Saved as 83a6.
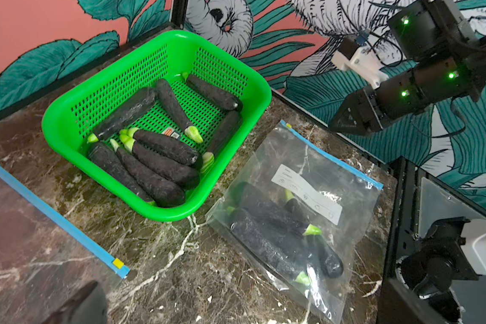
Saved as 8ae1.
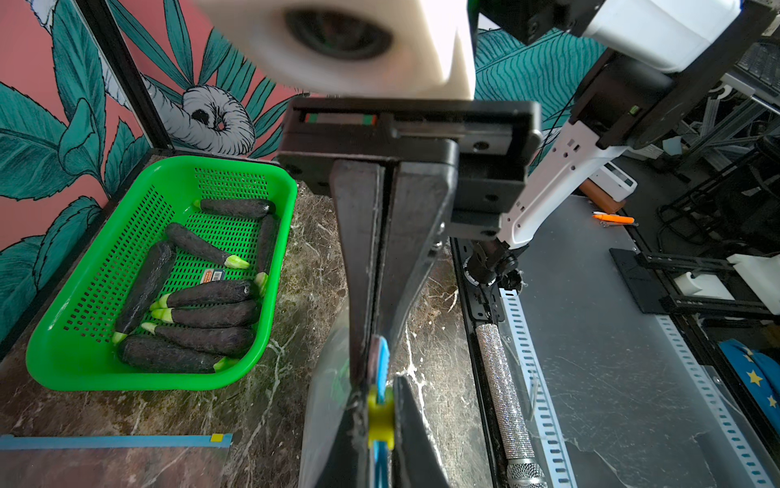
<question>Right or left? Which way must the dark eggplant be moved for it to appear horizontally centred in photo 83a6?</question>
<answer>right</answer>
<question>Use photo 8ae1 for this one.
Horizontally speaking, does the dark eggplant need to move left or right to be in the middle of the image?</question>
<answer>right</answer>
